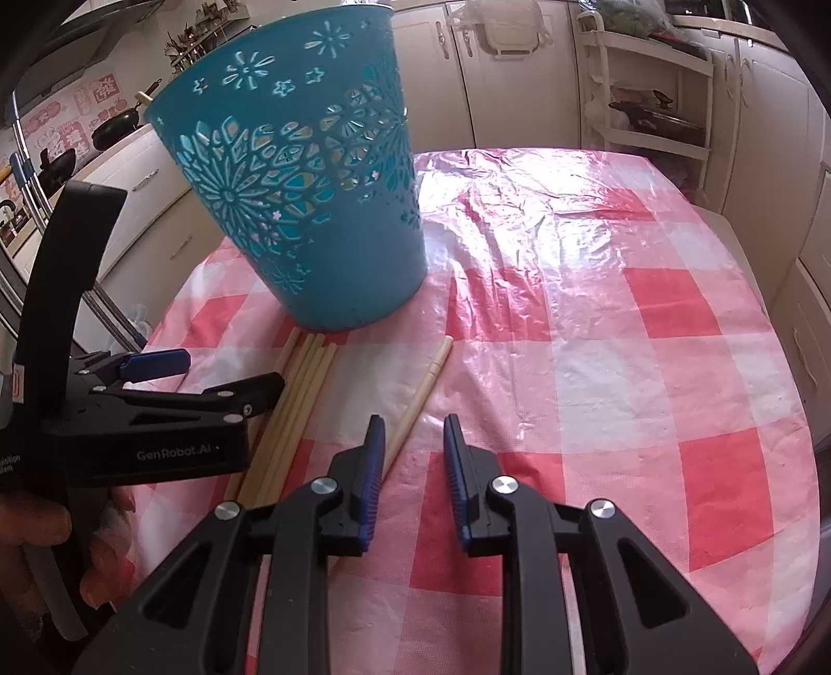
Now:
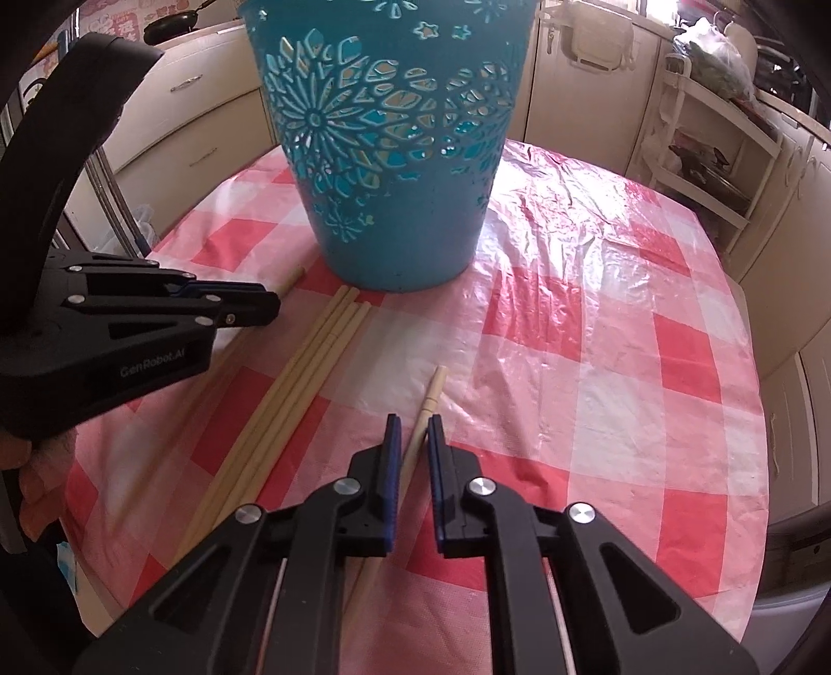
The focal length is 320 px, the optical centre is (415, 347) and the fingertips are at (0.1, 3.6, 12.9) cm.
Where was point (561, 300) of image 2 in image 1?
[519, 287]
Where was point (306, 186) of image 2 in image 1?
[247, 254]
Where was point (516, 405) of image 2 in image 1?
[490, 401]
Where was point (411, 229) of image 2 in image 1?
[346, 265]
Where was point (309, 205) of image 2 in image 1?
[258, 270]
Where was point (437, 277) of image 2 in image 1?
[392, 301]
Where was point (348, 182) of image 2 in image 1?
[275, 240]
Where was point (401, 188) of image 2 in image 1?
[321, 231]
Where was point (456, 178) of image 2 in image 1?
[367, 205]
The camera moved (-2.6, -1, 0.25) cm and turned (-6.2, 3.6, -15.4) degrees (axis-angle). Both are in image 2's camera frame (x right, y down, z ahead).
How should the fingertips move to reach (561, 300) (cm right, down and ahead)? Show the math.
Match in image 1: (519, 287)
Lens distortion: too large to triangulate
Depth: about 16.8 cm
Right of the camera: about 8.3 cm
Down from the camera: about -2.7 cm
Offset = (right, down, depth) - fingertips = (8.3, -2.7, 16.8) - (0.1, 3.6, 12.9) = (8.2, -6.3, 3.9) cm
Would closing now pinch that exact spot? no
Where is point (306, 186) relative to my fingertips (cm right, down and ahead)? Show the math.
Match in image 1: (247, 254)
Lens distortion: too large to triangulate
Depth: about 12.7 cm
Right of the camera: about -5.0 cm
Down from the camera: about -7.4 cm
Offset = (right, down, depth) - fingertips = (-5.0, -7.4, 12.7) - (0.1, 3.6, 12.9) = (-5.1, -11.0, -0.2) cm
Would closing now pinch that exact spot? no
